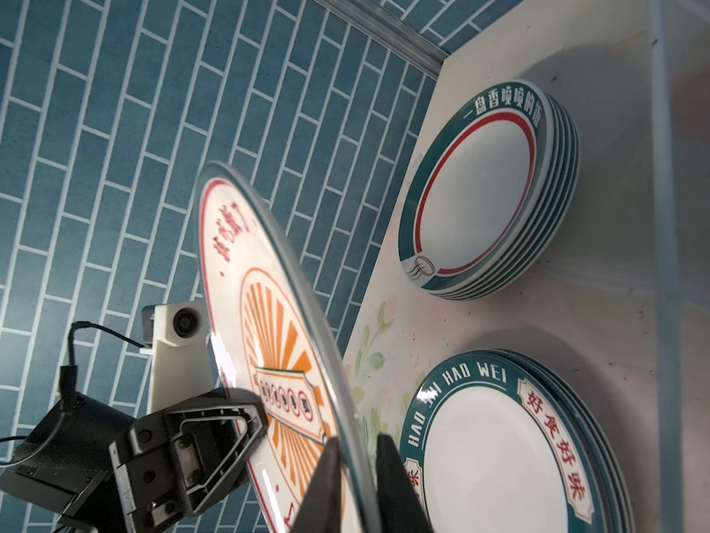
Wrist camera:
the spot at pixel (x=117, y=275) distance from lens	50 cm
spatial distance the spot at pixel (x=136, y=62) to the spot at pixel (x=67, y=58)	8 cm
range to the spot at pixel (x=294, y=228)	58 cm
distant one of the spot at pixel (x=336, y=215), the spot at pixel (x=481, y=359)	the spot at pixel (x=336, y=215)
